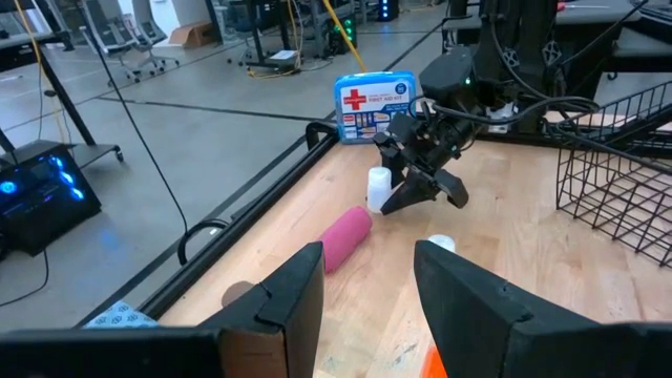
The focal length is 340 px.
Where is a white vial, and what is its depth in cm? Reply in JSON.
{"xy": [379, 190], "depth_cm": 48.7}
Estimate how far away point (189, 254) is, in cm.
165.2
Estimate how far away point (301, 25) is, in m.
4.69
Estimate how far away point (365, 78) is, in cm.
65.0
